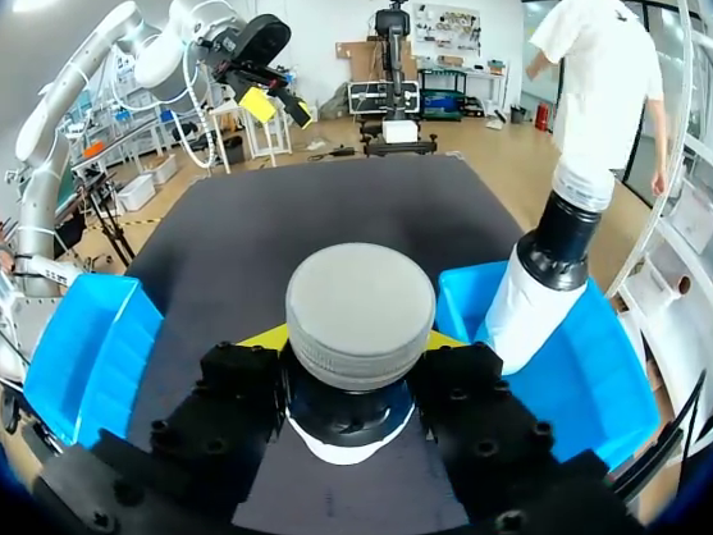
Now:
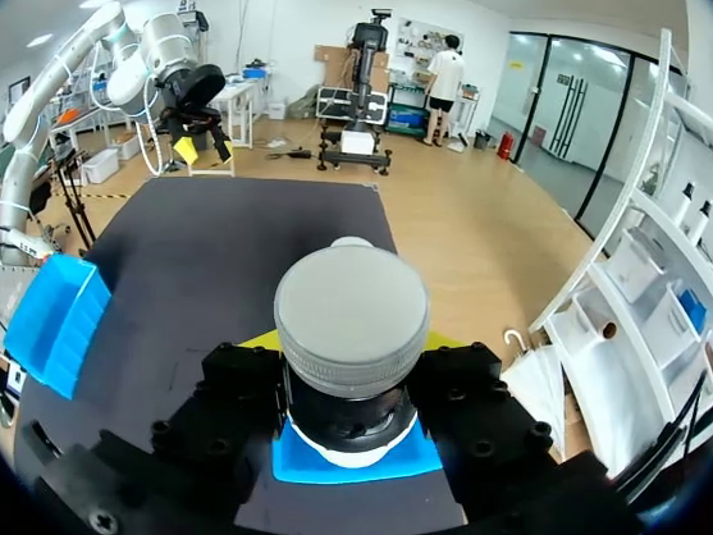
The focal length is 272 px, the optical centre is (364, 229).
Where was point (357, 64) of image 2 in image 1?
[386, 52]
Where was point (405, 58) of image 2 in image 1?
[426, 43]
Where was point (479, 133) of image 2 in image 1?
[514, 108]
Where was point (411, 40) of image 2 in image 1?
[429, 24]
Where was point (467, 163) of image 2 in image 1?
[508, 139]
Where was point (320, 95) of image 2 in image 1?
[351, 91]
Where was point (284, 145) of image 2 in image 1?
[324, 145]
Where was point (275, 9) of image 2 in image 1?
[286, 15]
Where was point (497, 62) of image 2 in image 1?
[516, 33]
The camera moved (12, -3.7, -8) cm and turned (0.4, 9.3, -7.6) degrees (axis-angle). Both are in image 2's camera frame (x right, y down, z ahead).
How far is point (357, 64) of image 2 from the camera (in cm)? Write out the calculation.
Same point in image 1: (386, 52)
Lens distortion: too large to triangulate
Depth ≈ 209.6 cm
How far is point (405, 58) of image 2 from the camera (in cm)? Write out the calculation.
Same point in image 1: (426, 43)
Lens distortion: too large to triangulate
Depth ≈ 358.2 cm
